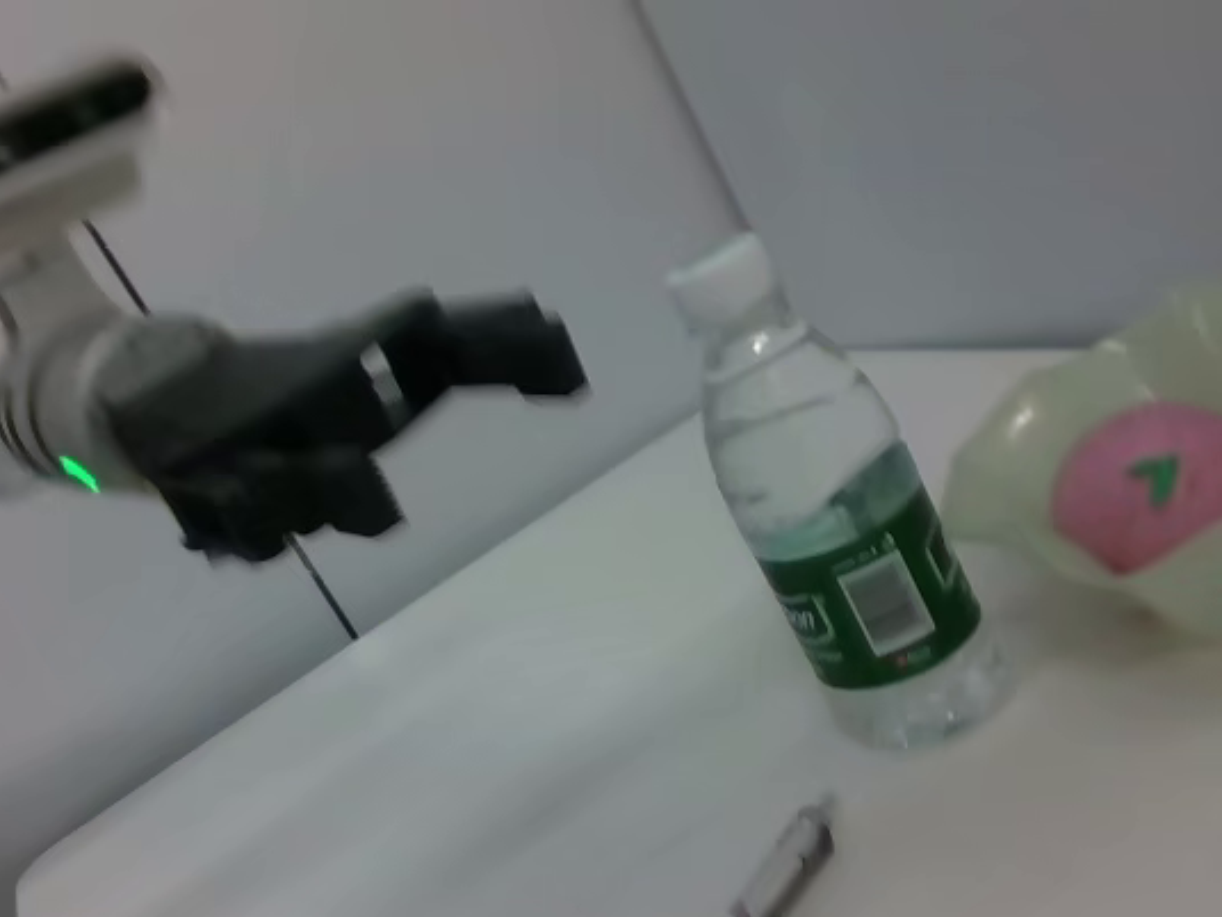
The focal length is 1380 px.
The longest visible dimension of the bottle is 17.4 centimetres.
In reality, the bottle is 5.9 centimetres wide.
